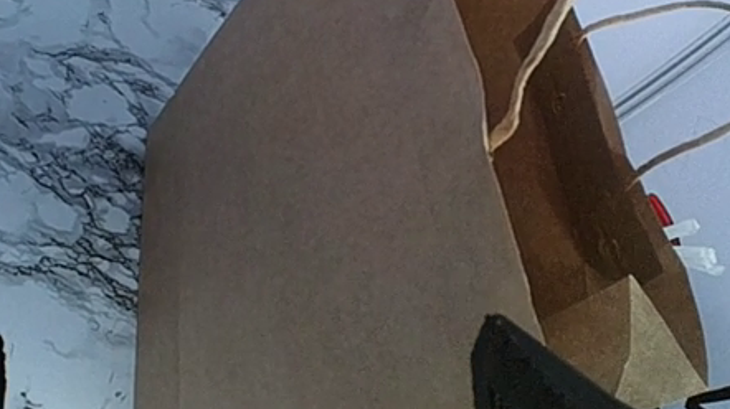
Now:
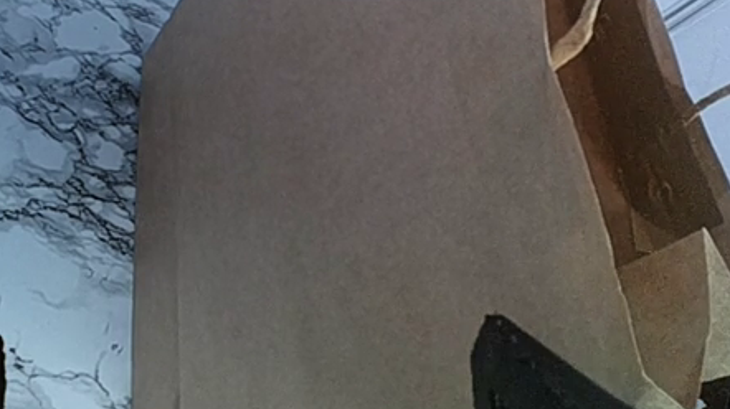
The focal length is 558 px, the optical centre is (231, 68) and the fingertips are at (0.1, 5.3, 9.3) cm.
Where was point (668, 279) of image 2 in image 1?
[599, 318]
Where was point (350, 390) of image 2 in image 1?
out of view
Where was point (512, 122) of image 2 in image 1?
[462, 192]
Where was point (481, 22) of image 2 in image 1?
[439, 110]
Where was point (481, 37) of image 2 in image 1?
[439, 122]
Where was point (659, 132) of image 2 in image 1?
[606, 195]
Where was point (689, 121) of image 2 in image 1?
[631, 185]
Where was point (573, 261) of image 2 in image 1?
[508, 302]
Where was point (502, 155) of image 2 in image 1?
[455, 219]
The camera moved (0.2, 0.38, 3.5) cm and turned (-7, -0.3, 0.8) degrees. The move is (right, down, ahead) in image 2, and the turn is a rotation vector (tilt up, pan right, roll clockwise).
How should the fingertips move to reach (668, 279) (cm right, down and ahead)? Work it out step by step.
Match in image 1: (599, 318)
Lens distortion: too large to triangulate
Depth ≈ 10.6 cm
Right of the camera ≈ 11.2 cm
Down from the camera ≈ 5.4 cm
Offset = (right, down, depth) - fingertips = (11.2, 5.4, 10.6) - (0.1, 5.3, 9.3) = (11.1, 0.1, 1.3) cm
Is that point where the fingertips would close? no
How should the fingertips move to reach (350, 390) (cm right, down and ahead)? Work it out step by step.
Match in image 1: out of view, so can't triangulate
Depth ≈ 15.1 cm
Right of the camera ≈ 3.7 cm
Down from the camera ≈ 10.0 cm
Offset = (right, down, depth) - fingertips = (3.7, 10.0, 15.1) - (0.1, 5.3, 9.3) = (3.6, 4.7, 5.8) cm
Is that point where the fingertips would close? no
